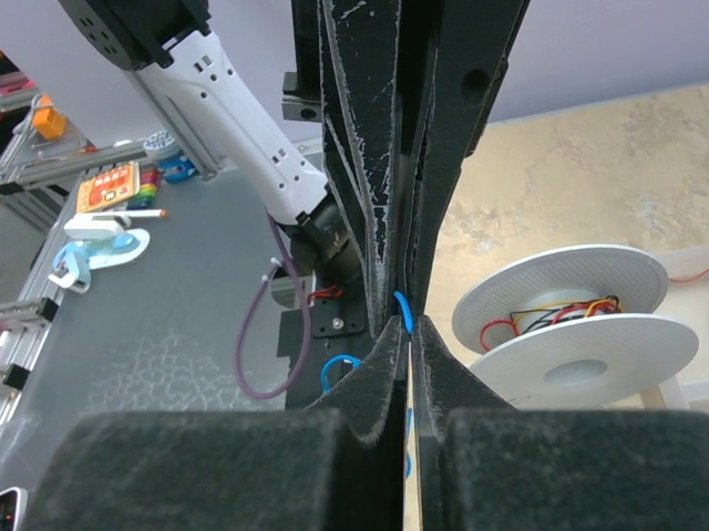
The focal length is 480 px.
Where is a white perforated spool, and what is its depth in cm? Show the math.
Position in the image: (607, 270)
Edges: (453, 316), (662, 266)
Size in pixels = sqrt((662 - 453)^2 + (316 - 266)^2) = 215 px
True size: about 18.1 cm
Distance = focal length * true size / size in pixels = 480 * 18.1 / 215 = 40.4 cm
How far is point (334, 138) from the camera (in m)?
0.179
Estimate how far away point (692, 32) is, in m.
0.704
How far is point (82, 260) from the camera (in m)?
0.758
